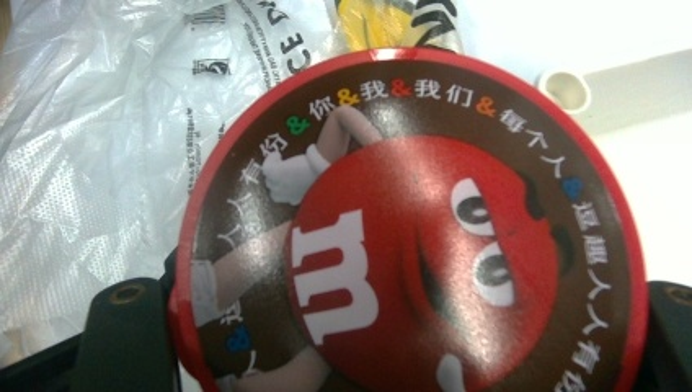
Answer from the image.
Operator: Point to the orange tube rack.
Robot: no orange tube rack visible
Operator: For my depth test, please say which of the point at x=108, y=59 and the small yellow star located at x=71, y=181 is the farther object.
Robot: not visible
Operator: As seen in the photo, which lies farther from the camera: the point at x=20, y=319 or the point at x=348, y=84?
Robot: point at x=20, y=319
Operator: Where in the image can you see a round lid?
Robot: x=408, y=252
